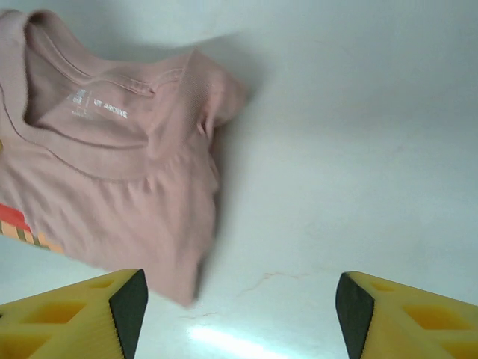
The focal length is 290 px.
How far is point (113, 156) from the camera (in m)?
0.202
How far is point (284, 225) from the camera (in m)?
0.196
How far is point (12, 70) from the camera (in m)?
0.219
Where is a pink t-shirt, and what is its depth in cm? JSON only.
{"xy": [108, 170], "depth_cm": 20.5}
